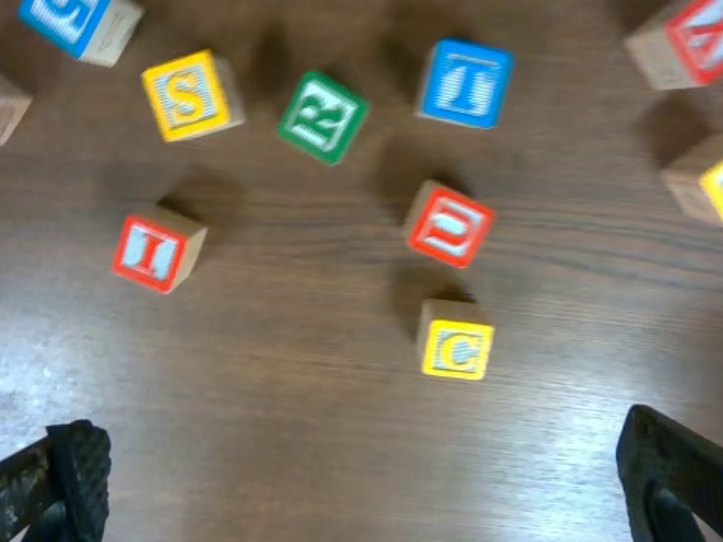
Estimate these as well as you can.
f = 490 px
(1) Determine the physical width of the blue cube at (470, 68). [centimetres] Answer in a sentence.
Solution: The span of the blue cube at (470, 68) from edge to edge is 3.4 centimetres.
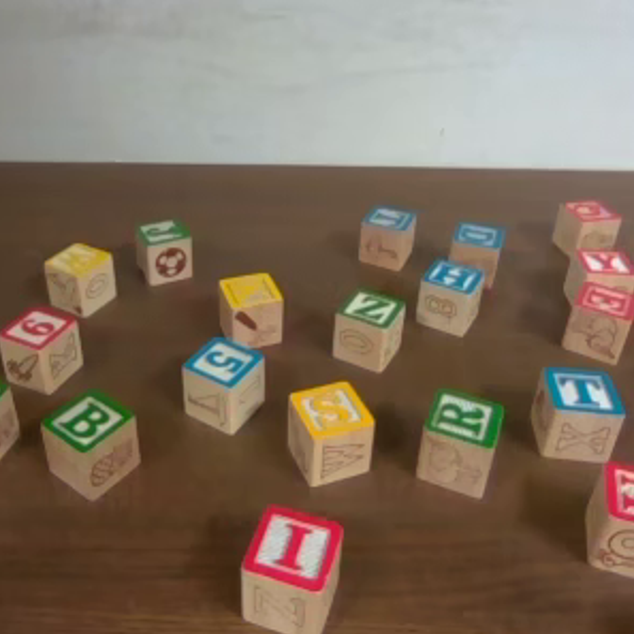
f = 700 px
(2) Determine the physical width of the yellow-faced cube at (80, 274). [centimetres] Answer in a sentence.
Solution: The span of the yellow-faced cube at (80, 274) from edge to edge is 4.1 centimetres.
